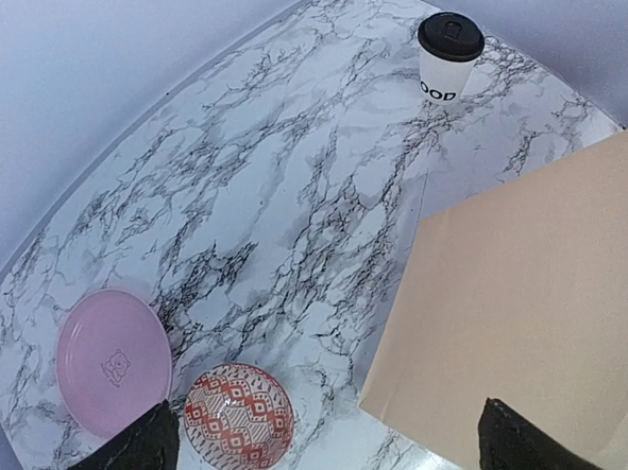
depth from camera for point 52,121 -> approximately 44.4 cm
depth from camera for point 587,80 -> approximately 49.3 cm
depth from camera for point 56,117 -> approximately 44.6 cm
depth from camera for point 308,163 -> approximately 47.4 cm
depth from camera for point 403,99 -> approximately 49.7 cm
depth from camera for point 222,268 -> approximately 43.6 cm
